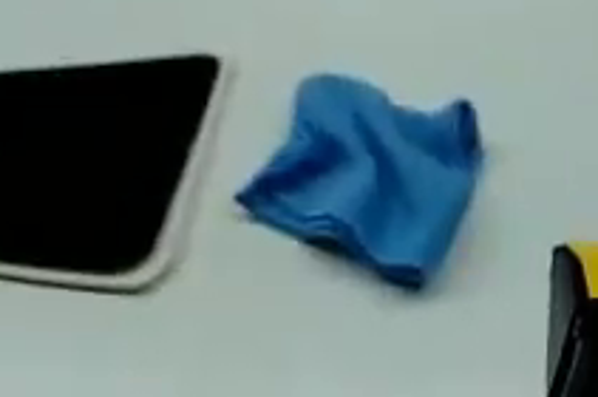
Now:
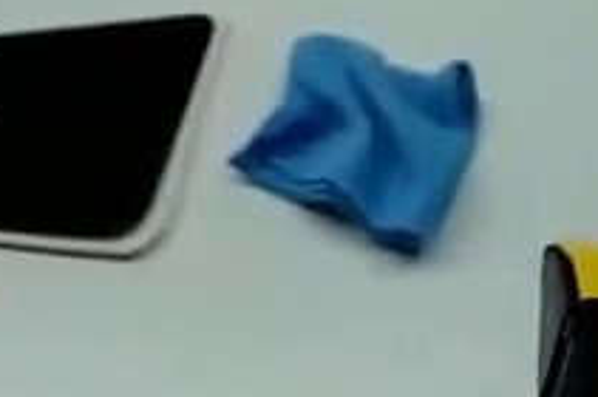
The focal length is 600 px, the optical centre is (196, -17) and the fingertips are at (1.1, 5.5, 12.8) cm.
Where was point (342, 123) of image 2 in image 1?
[346, 161]
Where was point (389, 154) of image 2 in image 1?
[393, 191]
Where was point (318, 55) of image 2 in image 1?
[323, 95]
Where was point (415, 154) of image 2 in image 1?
[418, 191]
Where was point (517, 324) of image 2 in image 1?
[519, 353]
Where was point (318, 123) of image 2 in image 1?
[323, 161]
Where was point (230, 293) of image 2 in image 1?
[235, 326]
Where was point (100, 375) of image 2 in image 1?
out of view
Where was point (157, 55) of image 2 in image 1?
[162, 92]
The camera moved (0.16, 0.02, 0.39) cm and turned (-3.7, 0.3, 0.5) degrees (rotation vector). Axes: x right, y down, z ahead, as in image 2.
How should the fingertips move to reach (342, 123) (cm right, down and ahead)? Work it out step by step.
In image 1: (346, 161)
Lens distortion: too large to triangulate
Depth by eye ≈ 21.5 cm
Right of the camera ≈ 5.4 cm
Down from the camera ≈ 5.2 cm
From the fingertips = (right, down, depth) − fingertips = (5.4, 5.2, 21.5) − (1.1, 5.5, 12.8) = (4.3, -0.3, 8.7) cm
Is that point where the fingertips would close? no
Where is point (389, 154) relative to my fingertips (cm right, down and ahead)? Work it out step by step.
In image 1: (393, 191)
Lens distortion: too large to triangulate
Depth by eye ≈ 19.2 cm
Right of the camera ≈ 6.6 cm
Down from the camera ≈ 5.8 cm
From the fingertips = (right, down, depth) − fingertips = (6.6, 5.8, 19.2) − (1.1, 5.5, 12.8) = (5.5, 0.3, 6.4) cm
Is that point where the fingertips would close? no
